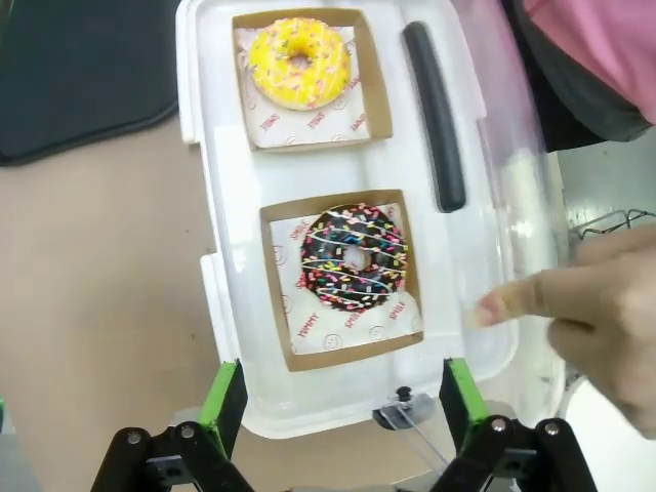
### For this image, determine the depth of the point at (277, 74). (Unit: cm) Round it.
approx. 30 cm

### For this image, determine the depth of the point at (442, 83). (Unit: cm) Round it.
approx. 15 cm

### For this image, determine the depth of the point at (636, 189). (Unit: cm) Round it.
approx. 153 cm

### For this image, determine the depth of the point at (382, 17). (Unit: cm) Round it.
approx. 35 cm

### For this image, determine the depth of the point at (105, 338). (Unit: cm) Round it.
approx. 31 cm

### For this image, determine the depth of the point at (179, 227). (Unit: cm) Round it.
approx. 32 cm

